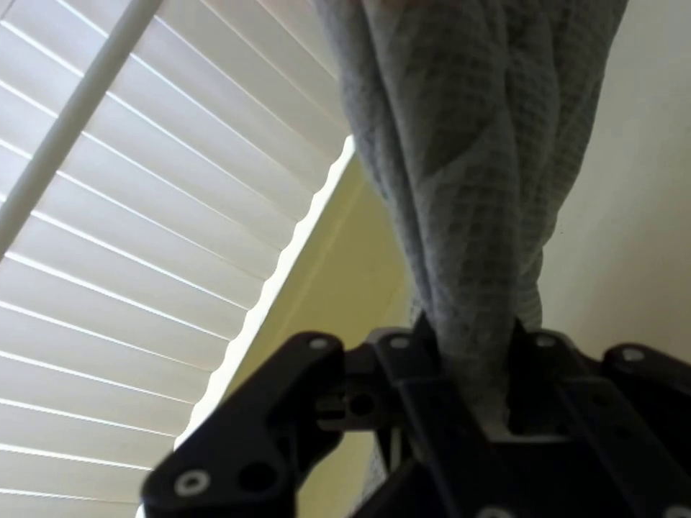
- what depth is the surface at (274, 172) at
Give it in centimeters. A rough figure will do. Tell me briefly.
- The surface at (274, 172) sits 31cm from the camera.
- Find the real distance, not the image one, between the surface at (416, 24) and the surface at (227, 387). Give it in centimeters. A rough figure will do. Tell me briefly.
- The direct distance between the surface at (416, 24) and the surface at (227, 387) works out to 26cm.
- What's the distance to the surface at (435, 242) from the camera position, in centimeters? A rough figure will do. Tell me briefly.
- The depth of the surface at (435, 242) is 12cm.
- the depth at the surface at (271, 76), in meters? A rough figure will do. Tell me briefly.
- From where the picture was taken, the surface at (271, 76) is about 0.29m away.
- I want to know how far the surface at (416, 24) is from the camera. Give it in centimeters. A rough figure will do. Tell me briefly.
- The surface at (416, 24) is at a depth of 11cm.
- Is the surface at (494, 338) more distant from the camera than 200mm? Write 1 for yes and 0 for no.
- 0
